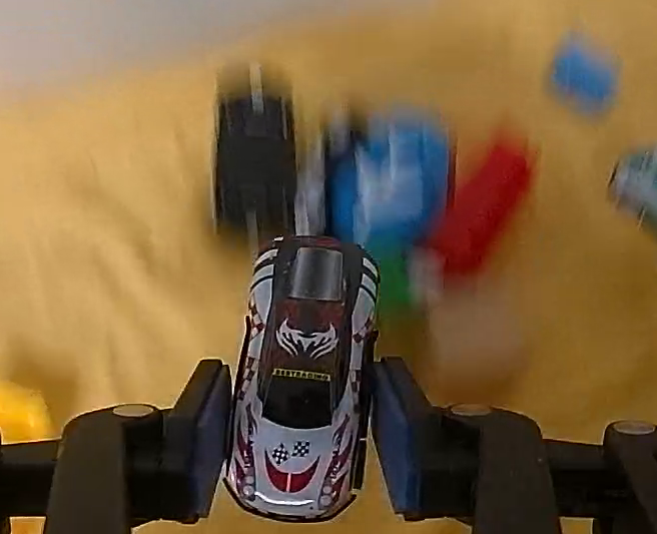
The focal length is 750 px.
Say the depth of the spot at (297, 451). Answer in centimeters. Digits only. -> 13.2
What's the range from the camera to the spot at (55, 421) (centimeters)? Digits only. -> 21.7
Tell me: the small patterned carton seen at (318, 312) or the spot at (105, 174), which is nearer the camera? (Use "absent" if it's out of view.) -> absent
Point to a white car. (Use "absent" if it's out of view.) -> (301, 400)
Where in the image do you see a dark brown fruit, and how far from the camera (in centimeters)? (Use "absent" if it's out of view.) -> absent
